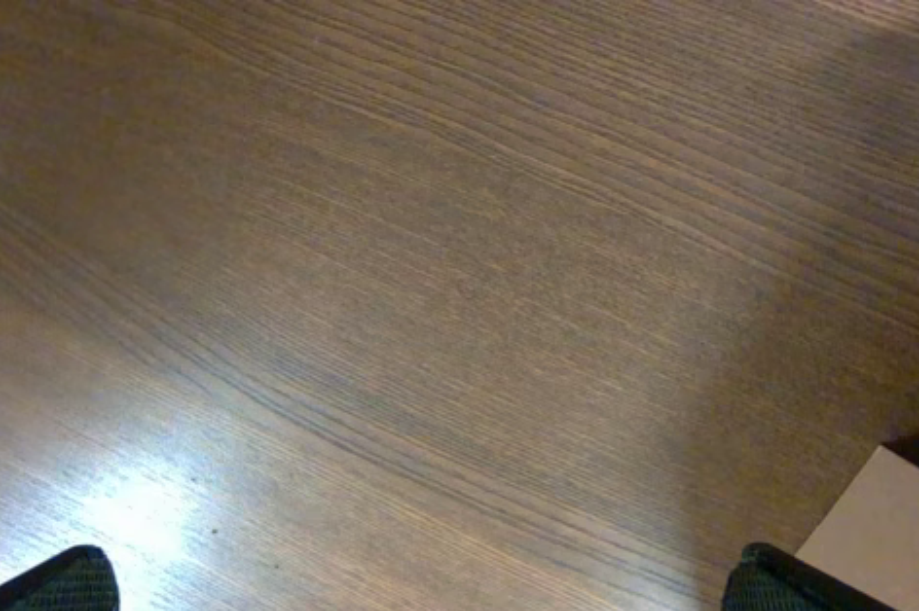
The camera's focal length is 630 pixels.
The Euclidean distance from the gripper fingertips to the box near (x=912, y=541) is 0.223 meters.
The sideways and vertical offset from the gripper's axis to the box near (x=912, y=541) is 0.175 meters right and 0.090 meters down.
